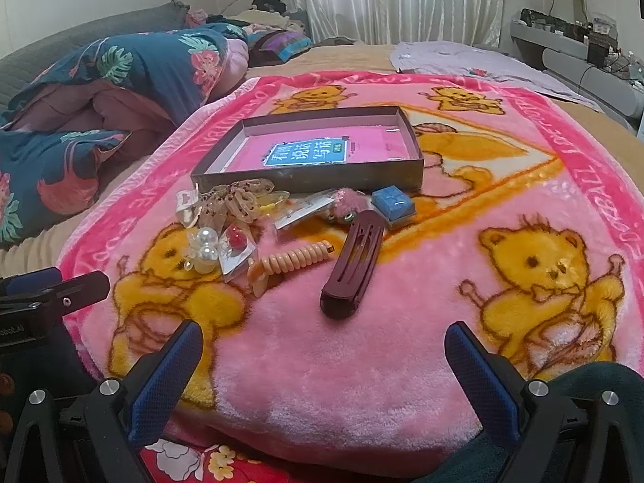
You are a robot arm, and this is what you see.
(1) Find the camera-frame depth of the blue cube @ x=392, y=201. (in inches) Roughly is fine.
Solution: 12 in.
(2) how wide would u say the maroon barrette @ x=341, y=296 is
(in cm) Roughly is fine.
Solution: 3 cm.
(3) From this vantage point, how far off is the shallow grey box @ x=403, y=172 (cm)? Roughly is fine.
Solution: 34 cm.
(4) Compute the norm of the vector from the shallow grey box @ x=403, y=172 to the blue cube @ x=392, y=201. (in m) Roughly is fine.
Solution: 0.07 m.
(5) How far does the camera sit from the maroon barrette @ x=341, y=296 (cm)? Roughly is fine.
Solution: 22 cm.
